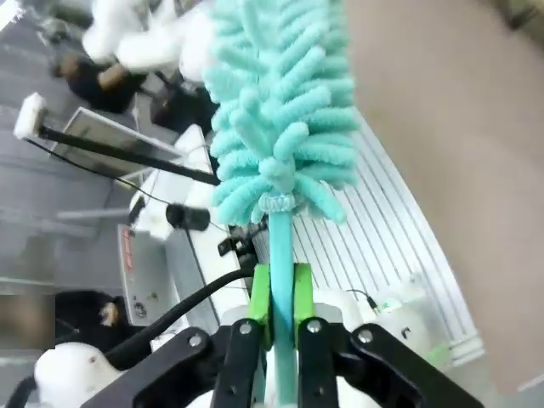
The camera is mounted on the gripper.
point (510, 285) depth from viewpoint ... 0.382 m.
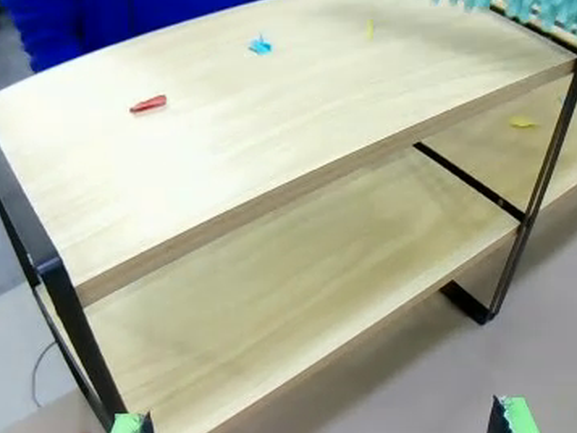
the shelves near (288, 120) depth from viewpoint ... 0.320 m.
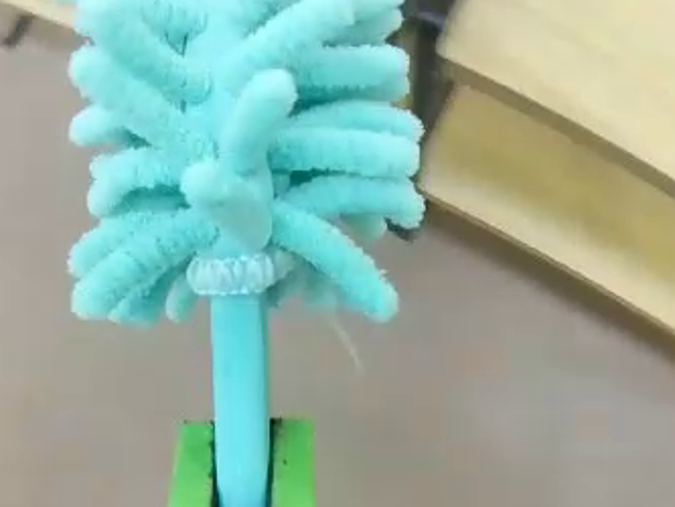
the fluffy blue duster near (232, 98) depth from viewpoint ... 0.108 m.
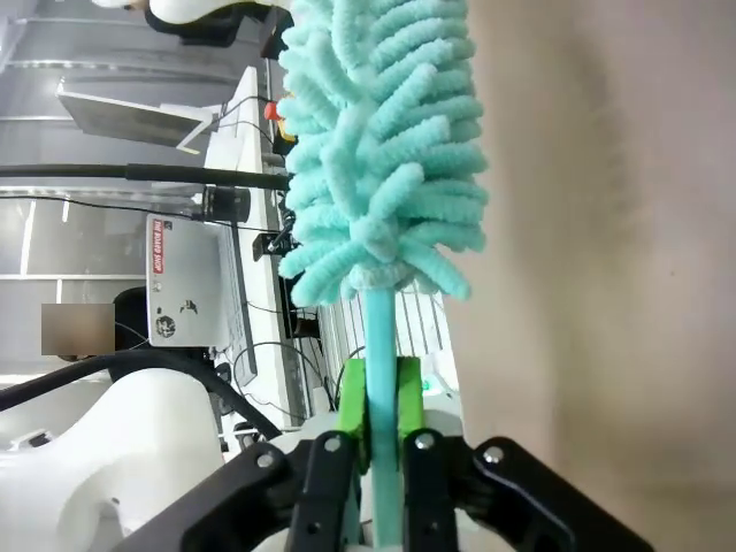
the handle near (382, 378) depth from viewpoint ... 0.127 m.
